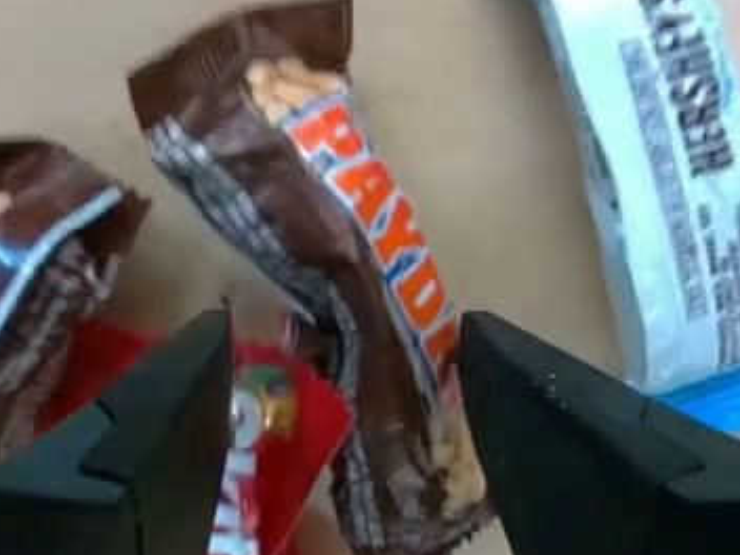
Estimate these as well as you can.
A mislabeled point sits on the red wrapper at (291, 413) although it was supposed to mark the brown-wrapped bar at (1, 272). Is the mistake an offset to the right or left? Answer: right
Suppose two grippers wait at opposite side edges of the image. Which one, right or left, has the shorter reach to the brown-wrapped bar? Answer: left
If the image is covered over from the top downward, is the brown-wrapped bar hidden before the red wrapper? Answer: yes
